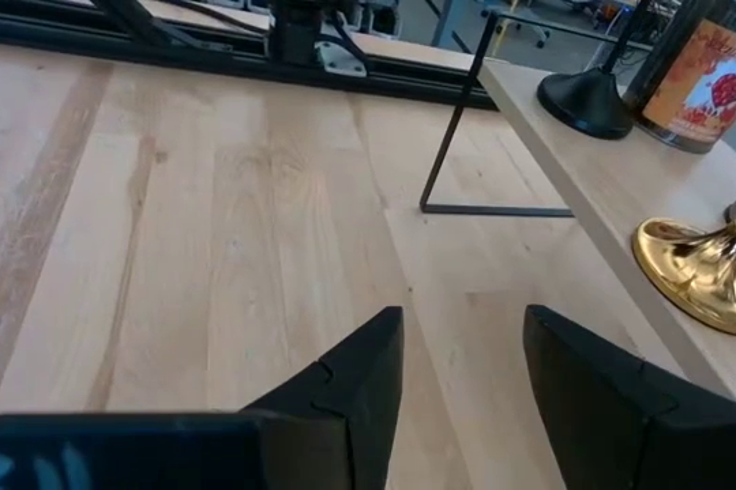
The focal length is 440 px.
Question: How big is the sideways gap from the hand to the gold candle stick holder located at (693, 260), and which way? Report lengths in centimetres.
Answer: 10.8 cm right

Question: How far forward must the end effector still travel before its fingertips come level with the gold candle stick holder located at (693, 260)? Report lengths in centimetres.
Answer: about 8.1 cm

